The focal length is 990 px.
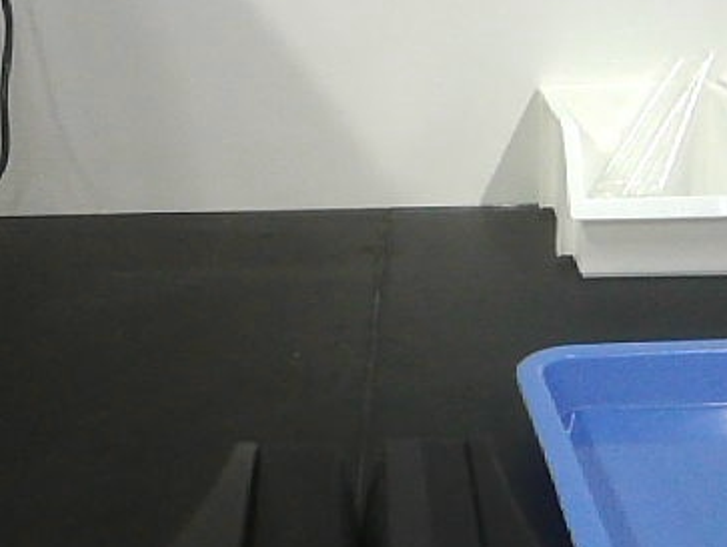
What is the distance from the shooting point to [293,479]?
103 millimetres

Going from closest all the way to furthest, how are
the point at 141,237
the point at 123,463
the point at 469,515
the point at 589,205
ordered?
the point at 469,515
the point at 123,463
the point at 589,205
the point at 141,237

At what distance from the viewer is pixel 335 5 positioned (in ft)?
2.89

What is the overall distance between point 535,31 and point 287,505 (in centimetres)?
83.5

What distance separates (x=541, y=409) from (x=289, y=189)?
1.660 ft

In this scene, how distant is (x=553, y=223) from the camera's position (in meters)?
0.87

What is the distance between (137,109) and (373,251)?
0.28m

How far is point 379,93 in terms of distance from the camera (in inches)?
35.73

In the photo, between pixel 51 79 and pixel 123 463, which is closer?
pixel 123 463

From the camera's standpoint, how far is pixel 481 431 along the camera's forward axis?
52.8 centimetres

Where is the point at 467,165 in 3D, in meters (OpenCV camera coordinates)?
(0.098, -0.102, 0.928)

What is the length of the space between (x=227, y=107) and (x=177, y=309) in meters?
0.27

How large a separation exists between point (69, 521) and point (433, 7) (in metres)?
0.58

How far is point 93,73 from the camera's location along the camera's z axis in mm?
908

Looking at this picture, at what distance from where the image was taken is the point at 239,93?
2.990ft

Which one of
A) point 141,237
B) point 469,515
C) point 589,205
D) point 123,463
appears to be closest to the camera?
point 469,515

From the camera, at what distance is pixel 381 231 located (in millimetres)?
864

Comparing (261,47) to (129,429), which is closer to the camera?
(129,429)

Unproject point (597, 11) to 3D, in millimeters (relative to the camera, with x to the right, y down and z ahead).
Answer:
(208, -232, 875)

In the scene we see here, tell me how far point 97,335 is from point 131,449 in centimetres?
16.8

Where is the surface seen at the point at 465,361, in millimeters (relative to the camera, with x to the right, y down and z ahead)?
(64, 55, 613)

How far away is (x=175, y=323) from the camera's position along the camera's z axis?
0.69 meters

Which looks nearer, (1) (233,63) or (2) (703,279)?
(2) (703,279)
